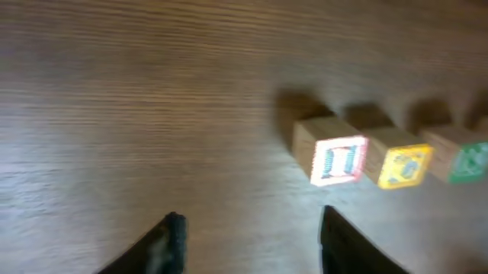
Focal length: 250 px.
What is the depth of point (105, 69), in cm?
12.4
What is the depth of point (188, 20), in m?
0.122
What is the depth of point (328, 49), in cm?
14.2
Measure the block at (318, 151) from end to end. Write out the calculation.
Actual size: about 4.5 cm
Opposite edges: (293, 153), (365, 149)
Size in pixels = sqrt((365 - 293)^2 + (153 - 149)^2) = 72 px
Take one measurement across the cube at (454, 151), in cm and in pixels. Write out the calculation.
Actual size: about 4.2 cm
Opposite edges: (454, 126), (454, 183)
Size in pixels = 183 - 126 = 57 px
